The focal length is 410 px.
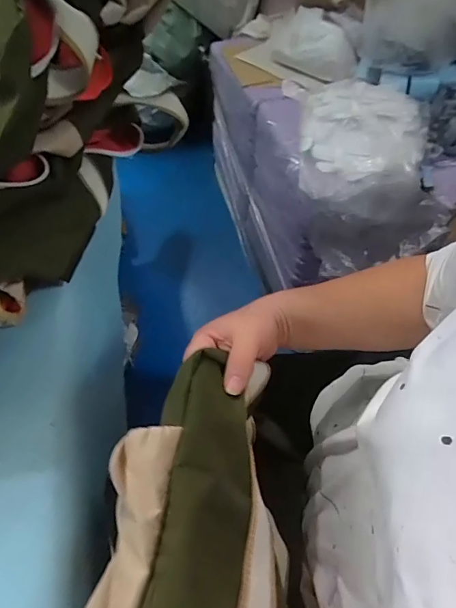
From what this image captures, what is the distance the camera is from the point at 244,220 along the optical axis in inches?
50.59

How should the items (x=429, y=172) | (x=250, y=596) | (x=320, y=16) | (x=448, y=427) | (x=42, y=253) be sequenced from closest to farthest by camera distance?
(x=448, y=427), (x=250, y=596), (x=42, y=253), (x=429, y=172), (x=320, y=16)

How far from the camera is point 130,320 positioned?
1.18 meters

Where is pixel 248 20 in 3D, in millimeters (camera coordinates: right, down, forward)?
(64, -867, 1264)

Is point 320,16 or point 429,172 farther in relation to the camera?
point 320,16

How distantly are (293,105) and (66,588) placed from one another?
0.99 metres

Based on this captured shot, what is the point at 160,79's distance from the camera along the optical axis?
141.0 cm

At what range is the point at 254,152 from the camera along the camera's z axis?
3.394ft

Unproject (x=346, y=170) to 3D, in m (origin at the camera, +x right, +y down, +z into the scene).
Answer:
(0.237, -0.267, 0.825)

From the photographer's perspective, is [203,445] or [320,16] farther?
[320,16]

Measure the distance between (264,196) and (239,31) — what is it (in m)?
0.63

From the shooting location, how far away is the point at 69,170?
457mm

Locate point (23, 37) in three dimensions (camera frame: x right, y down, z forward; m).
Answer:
(-0.159, -0.206, 0.320)

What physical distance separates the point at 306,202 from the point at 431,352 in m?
0.60

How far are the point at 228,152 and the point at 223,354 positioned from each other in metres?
1.07

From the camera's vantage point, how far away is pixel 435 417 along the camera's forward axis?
0.25m

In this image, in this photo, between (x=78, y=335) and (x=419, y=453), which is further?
(x=78, y=335)

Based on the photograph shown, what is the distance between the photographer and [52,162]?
1.435ft

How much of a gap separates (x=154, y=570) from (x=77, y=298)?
0.34 m

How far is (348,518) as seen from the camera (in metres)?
0.39

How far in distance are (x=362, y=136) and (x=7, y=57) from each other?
700 millimetres

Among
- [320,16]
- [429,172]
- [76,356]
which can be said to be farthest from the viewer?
[320,16]

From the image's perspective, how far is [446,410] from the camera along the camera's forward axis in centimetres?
24.6
